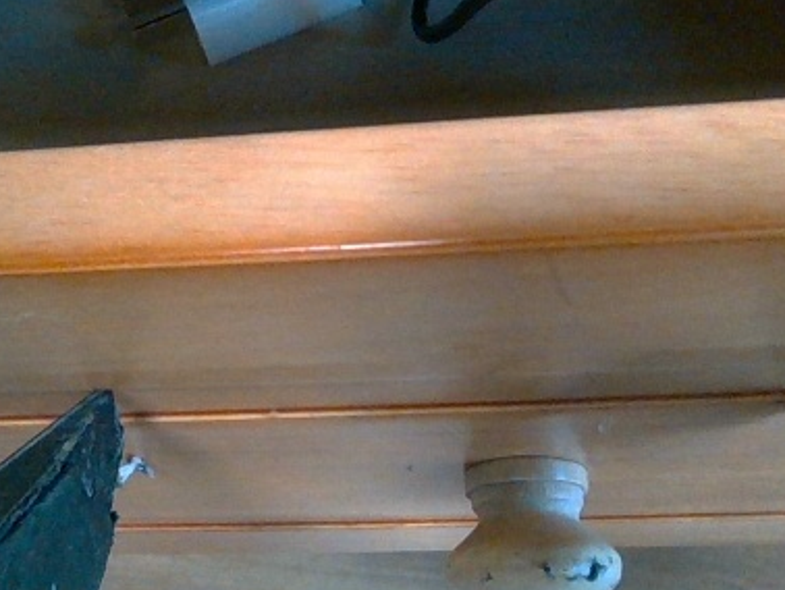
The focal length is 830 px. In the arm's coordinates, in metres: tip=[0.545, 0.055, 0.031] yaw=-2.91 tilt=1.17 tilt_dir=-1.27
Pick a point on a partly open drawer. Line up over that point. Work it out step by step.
Partly open drawer: at (374, 237)
Going straight down, the gripper lands at: (439, 409)
Error right in the picture ≈ -0.002 m
Error up in the picture ≈ -0.001 m
Picture right, in the arm's axes = (cos(yaw), sin(yaw)) = (cos(-2.91), sin(-2.91)) = (-0.973, -0.230)
Picture up, in the arm's axes = (-sin(yaw), cos(yaw)) = (0.230, -0.973)
Move = error right × picture right + error up × picture up = -0.002 × (-0.973, -0.230) + (-0.001) × (0.230, -0.973) = (0.002, 0.001) m
Target = tip + move = (0.545, 0.055) + (0.002, 0.001) = (0.547, 0.056) m
Length of the move = √(0.002² + 0.001²) = 0.002 m
Lined up before moving (within 0.02 m)? 0.002 < 0.02, so yes
